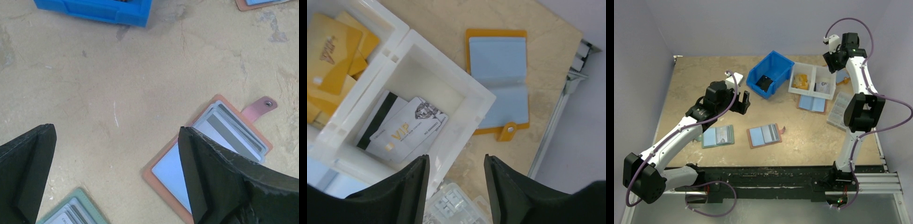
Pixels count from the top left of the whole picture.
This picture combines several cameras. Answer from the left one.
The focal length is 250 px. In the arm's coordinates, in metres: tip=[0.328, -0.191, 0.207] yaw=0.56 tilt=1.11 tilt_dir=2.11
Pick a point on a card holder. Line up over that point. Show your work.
Card holder: pixel (167, 172)
Going straight down, the gripper lands at: (116, 146)
Gap right in the picture: about 0.065 m
Gap up in the picture: about -0.032 m
Picture right, in the arm's axes = (cos(yaw), sin(yaw)) = (cos(0.56), sin(0.56)) = (0.847, 0.531)
Picture up, in the arm's axes = (-sin(yaw), cos(yaw)) = (-0.531, 0.847)
Move = gap right * picture right + gap up * picture up = 0.065 * (0.847, 0.531) + (-0.032) * (-0.531, 0.847) = (0.072, 0.007) m
Goal = tip + move = (0.328, -0.191) + (0.072, 0.007) = (0.400, -0.184) m
Distance to move = sqrt(0.072^2 + 0.007^2) = 0.072 m
Lined up before the move (within 0.02 m)? 0.072 >= 0.02, so no
